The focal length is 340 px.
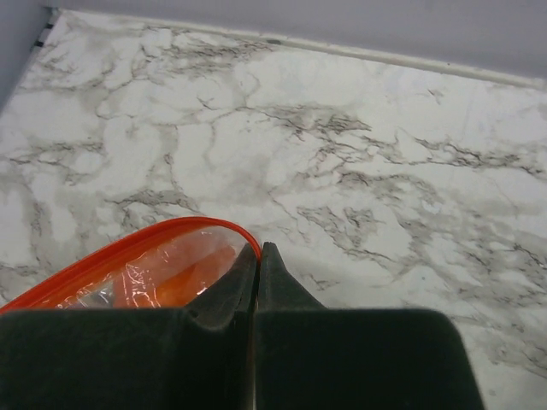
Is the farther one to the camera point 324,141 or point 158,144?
point 158,144

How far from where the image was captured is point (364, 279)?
277 mm

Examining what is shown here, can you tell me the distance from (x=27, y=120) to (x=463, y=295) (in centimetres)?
50.5

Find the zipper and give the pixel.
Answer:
(129,248)

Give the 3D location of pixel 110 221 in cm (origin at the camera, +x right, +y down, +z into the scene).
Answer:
(-17.0, 1.5, 34.3)

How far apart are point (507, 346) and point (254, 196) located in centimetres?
23.3

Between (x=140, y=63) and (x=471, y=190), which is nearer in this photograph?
(x=471, y=190)

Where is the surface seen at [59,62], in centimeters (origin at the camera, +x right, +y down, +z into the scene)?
(-27.5, -18.3, 42.2)

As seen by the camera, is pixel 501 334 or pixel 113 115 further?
pixel 113 115

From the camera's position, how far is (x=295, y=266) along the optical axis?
0.292 meters

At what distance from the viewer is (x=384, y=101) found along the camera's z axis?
0.315m

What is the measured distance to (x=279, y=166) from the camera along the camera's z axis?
0.320 meters

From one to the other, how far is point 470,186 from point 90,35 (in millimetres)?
471

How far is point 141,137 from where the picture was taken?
0.363m

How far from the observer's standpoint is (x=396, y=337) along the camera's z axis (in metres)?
0.031

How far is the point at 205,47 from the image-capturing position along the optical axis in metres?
0.379

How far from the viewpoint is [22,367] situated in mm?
30

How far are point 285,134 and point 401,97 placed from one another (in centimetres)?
11.3
